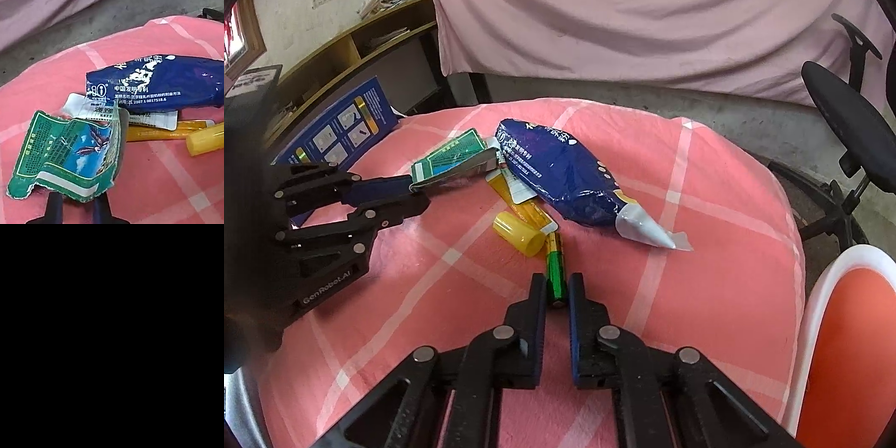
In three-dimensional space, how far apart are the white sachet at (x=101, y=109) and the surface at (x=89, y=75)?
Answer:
Around 2.6 cm.
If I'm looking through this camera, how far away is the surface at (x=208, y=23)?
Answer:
Around 26.0 cm.
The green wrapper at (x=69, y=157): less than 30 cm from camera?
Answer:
Yes.
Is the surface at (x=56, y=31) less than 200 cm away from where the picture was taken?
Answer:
Yes.
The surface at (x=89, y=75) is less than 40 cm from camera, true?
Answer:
Yes.
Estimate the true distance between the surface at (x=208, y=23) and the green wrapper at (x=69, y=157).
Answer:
Around 23.0 cm.
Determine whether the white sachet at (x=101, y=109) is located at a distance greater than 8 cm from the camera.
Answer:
Yes.
